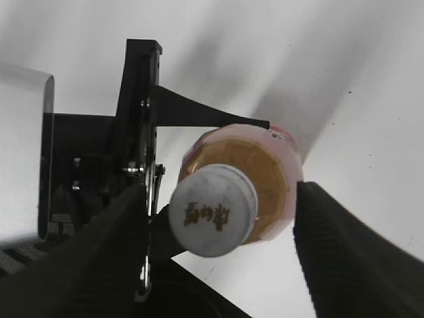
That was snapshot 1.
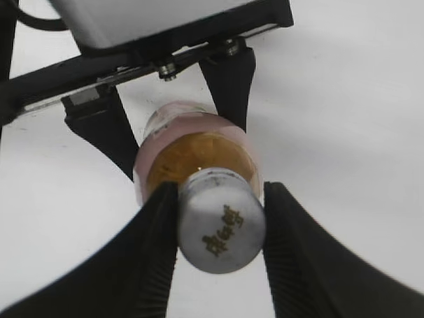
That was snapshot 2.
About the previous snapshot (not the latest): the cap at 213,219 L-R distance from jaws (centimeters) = 0.3 to the left
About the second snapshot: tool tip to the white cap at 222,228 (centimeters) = 1.1
